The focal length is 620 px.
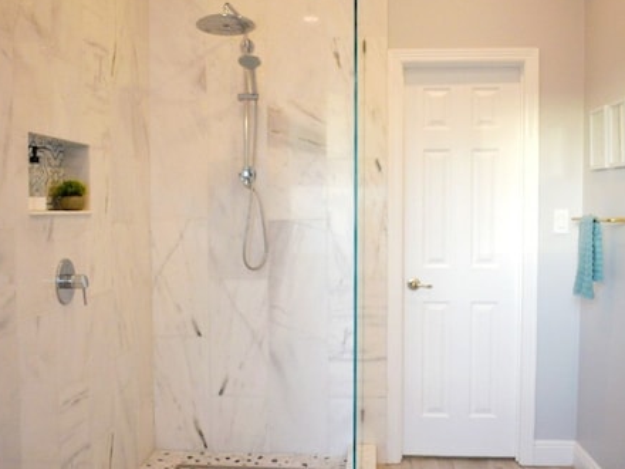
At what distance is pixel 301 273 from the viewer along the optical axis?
117 inches

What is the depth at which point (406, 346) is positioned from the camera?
10.8 feet

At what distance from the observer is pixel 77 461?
2288 millimetres

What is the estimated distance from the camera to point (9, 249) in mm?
1915

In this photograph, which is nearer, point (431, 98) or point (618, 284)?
point (618, 284)

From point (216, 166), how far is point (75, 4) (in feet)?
2.98

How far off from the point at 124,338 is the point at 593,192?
2.30 metres

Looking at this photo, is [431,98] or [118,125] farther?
[431,98]

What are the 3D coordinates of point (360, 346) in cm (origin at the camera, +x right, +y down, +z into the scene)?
(24, 55, 302)

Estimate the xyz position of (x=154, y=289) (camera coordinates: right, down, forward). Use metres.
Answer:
(-0.76, 0.26, 2.96)

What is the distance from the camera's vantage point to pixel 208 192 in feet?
9.68

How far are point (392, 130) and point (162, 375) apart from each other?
1.68 meters

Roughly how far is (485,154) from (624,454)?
5.17ft

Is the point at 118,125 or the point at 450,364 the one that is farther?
the point at 450,364

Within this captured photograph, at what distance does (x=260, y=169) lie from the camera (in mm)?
2938

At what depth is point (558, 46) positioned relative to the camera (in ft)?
10.3

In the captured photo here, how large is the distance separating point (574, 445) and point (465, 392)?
605 millimetres

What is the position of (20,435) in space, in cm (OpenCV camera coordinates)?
(-93, 64, 196)

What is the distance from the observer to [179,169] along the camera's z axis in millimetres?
2953

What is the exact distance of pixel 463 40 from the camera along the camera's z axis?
3.15m

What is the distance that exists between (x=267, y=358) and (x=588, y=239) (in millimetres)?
1601
